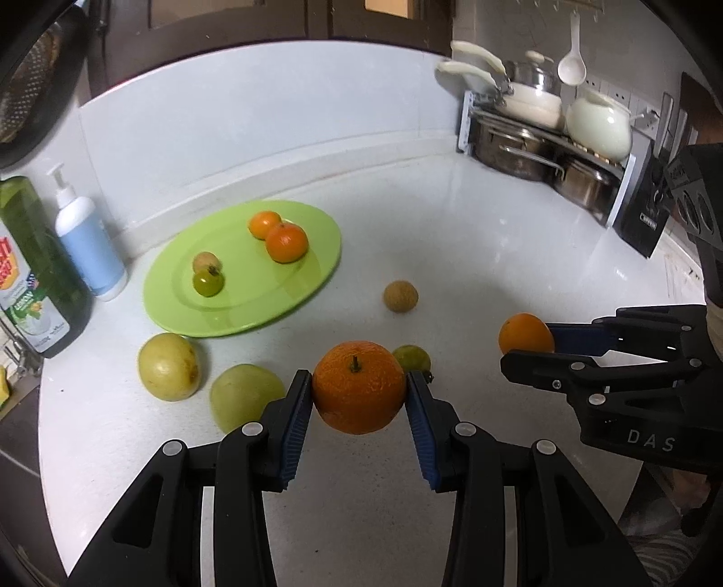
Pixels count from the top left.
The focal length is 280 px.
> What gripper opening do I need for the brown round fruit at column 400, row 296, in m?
0.028 meters
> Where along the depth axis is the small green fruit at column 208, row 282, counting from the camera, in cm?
22.4 centimeters
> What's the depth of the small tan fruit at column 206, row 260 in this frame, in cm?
24.3 centimeters
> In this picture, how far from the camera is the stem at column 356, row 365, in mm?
103 millimeters
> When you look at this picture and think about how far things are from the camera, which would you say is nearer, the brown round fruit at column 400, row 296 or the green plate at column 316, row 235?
the brown round fruit
